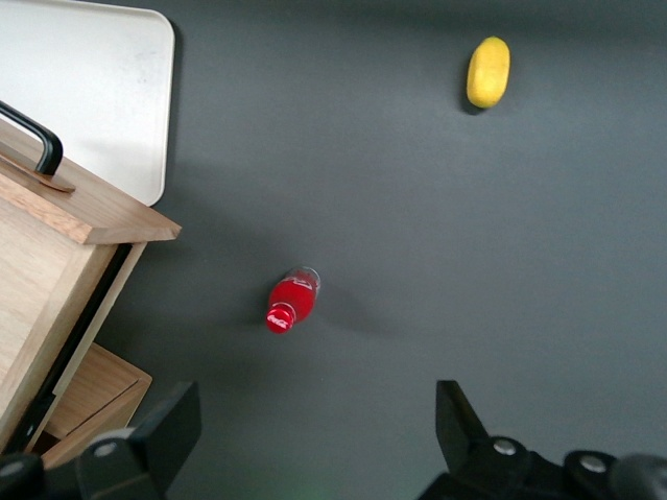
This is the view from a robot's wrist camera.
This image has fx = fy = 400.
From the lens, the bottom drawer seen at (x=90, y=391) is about 536 millimetres away.
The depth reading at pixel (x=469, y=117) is 561 millimetres.
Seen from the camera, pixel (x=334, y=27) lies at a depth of 554 millimetres.
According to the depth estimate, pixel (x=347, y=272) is 592 millimetres from the camera.
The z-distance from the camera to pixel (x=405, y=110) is 563 millimetres.
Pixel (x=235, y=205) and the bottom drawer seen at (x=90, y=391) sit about 317 millimetres from each other.
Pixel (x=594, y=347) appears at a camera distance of 595 millimetres.
